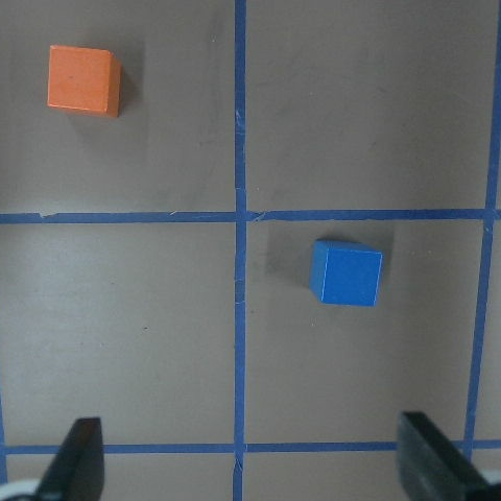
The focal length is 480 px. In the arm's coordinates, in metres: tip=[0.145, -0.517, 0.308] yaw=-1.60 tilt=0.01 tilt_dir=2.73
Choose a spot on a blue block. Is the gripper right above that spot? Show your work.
Blue block: pixel (347, 268)
Where the gripper would land: (225, 278)
Offset right in the image ≈ 0.105 m
Offset up in the image ≈ 0.014 m
Image right, in the arm's axes = (cos(yaw), sin(yaw)) = (cos(-1.60), sin(-1.60)) = (-0.029, -1.000)
Image up, in the arm's axes = (-sin(yaw), cos(yaw)) = (1.000, -0.029)
Move = offset right × image right + offset up × image up = 0.105 × (-0.029, -1.000) + 0.014 × (1.000, -0.029) = (0.011, -0.105) m
Target = tip + move = (0.145, -0.517) + (0.011, -0.105) = (0.156, -0.622) m
Distance to move = √(0.011² + (-0.105)²) = 0.106 m
Lined up (within 0.02 m)? 0.106 ≥ 0.02, so no
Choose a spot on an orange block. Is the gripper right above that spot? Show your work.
Orange block: pixel (85, 75)
Where the gripper would land: (225, 278)
Offset right in the image ≈ -0.112 m
Offset up in the image ≈ 0.178 m
Image right, in the arm's axes = (cos(yaw), sin(yaw)) = (cos(-1.60), sin(-1.60)) = (-0.029, -1.000)
Image up, in the arm's axes = (-sin(yaw), cos(yaw)) = (1.000, -0.029)
Move = offset right × image right + offset up × image up = -0.112 × (-0.029, -1.000) + 0.178 × (1.000, -0.029) = (0.181, 0.107) m
Target = tip + move = (0.145, -0.517) + (0.181, 0.107) = (0.326, -0.410) m
Distance to move = √(0.181² + 0.107²) = 0.210 m
Lined up (within 0.02 m)? 0.210 ≥ 0.02, so no
